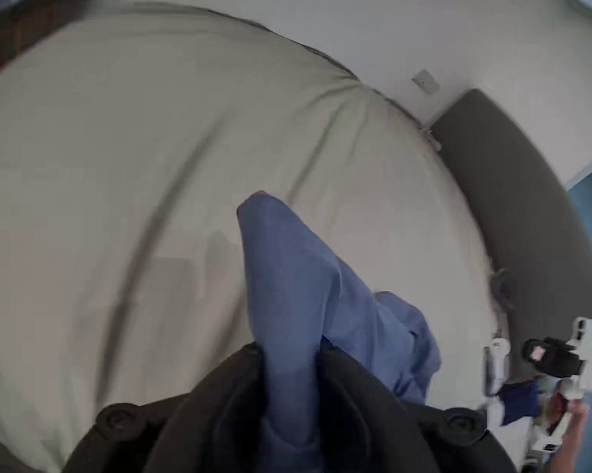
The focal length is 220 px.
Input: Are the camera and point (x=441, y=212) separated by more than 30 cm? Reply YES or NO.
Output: YES.
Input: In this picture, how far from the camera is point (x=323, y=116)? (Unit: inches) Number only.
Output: 19.4
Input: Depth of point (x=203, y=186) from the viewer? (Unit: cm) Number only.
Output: 25.2
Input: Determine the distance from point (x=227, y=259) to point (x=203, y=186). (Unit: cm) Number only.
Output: 9.8
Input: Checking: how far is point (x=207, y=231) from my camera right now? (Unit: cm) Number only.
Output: 23.1
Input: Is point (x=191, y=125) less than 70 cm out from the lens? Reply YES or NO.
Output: YES.
